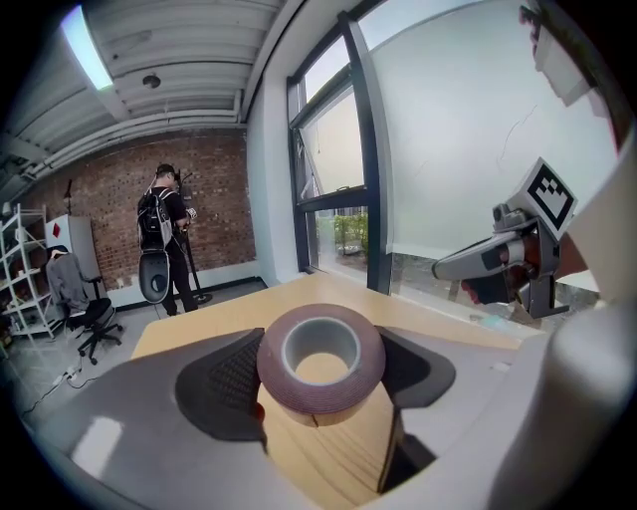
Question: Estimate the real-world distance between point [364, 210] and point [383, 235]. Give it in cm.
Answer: About 33.7 cm.

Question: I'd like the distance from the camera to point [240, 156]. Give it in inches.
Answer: Depth: 78.3 in.

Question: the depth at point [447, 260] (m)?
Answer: The depth is 0.150 m.

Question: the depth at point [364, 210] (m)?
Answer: 0.974 m, roughly.

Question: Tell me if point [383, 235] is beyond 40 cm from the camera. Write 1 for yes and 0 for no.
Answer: 1

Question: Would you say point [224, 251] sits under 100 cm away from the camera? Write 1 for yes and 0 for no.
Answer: 0

